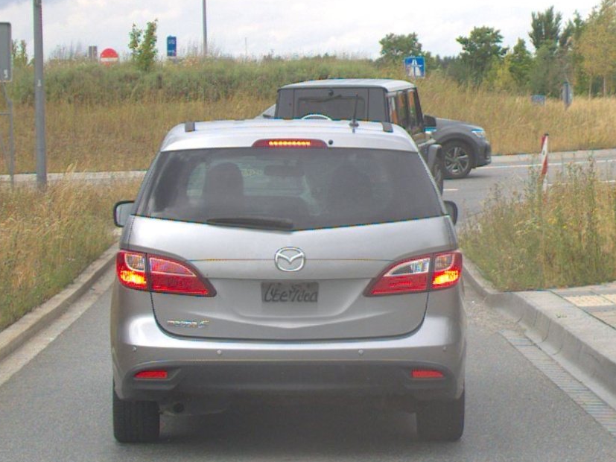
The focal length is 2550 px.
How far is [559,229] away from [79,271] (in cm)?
466

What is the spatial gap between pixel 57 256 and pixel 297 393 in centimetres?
1103

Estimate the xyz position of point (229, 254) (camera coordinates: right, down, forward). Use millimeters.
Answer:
(-360, 107, 11793)

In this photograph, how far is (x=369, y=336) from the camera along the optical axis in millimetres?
11825

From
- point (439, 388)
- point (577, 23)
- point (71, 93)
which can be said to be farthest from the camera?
point (71, 93)

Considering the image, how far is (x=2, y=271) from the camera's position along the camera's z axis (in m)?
21.6

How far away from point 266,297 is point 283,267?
0.21 metres

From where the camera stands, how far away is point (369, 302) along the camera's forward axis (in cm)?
1180

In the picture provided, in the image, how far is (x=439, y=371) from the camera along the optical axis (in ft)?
38.6

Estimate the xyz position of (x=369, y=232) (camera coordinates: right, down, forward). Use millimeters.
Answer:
(283, 10, 11775)

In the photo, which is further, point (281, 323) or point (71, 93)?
point (71, 93)

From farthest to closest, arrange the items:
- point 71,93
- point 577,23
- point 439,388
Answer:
point 71,93
point 577,23
point 439,388

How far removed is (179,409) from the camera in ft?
38.9

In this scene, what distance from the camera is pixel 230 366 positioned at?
1179 cm

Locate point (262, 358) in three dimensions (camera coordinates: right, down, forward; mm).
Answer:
(-206, 575, 11660)

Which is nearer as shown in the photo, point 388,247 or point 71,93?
point 388,247

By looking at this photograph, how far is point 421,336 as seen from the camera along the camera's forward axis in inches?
467

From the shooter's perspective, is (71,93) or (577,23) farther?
(71,93)

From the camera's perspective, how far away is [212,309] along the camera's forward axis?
1183cm

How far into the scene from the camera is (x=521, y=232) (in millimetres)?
25622

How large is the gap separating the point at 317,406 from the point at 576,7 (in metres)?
26.0

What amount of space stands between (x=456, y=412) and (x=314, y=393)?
67 centimetres

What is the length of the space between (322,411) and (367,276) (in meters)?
0.94
